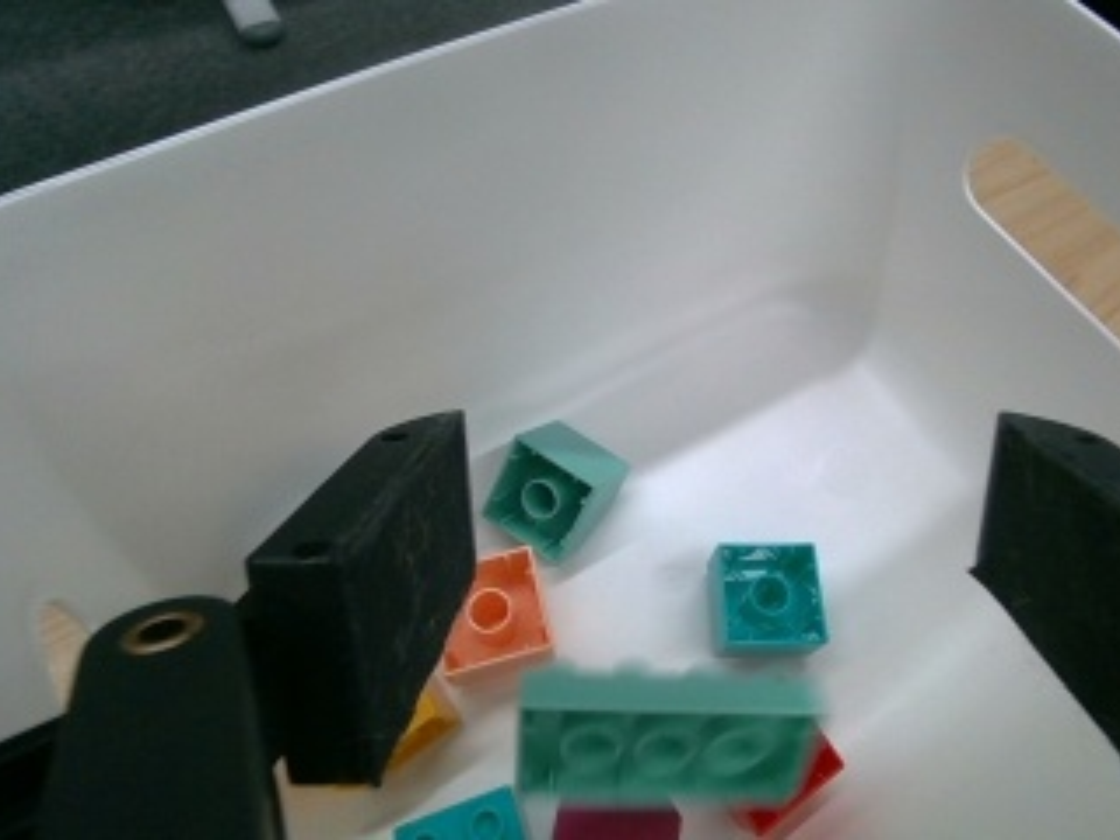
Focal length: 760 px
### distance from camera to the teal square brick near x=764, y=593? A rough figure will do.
About 0.23 meters.

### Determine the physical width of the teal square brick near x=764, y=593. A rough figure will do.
About 0.03 meters.

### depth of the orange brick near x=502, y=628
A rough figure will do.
About 0.21 meters.

